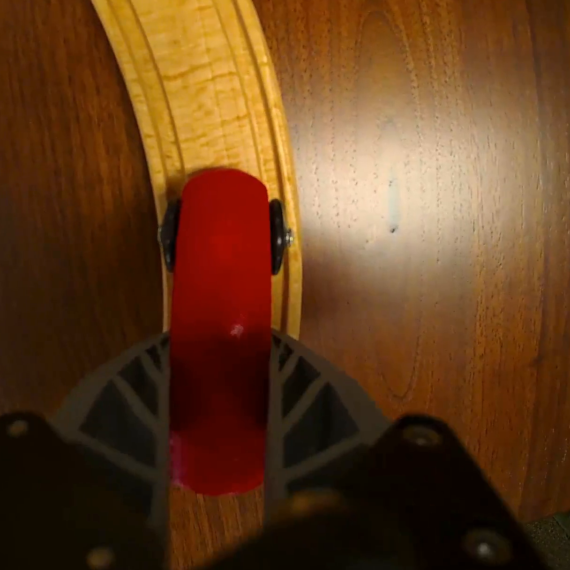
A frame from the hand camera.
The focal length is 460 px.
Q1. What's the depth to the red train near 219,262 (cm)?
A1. 10.6 cm

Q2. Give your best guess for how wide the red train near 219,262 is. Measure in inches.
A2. 0.9 in

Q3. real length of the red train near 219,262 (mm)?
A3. 82 mm

